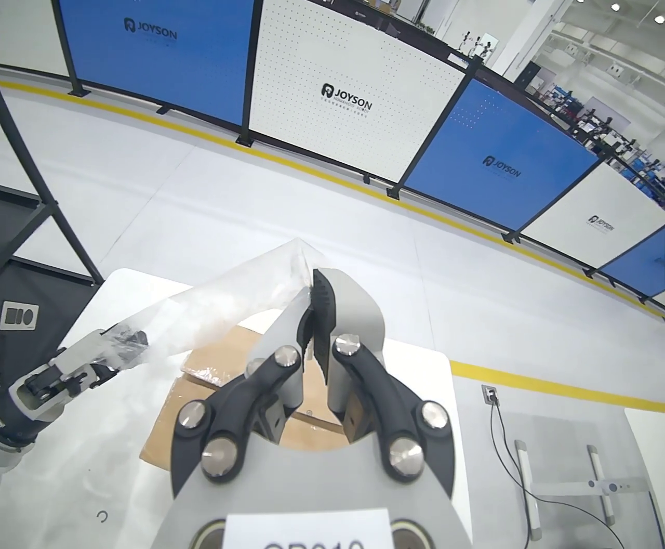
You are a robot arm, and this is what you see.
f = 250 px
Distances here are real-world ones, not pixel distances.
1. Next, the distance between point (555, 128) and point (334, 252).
2.13 m.
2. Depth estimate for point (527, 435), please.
1.42 m.
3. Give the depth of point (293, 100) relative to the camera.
1.91 m.
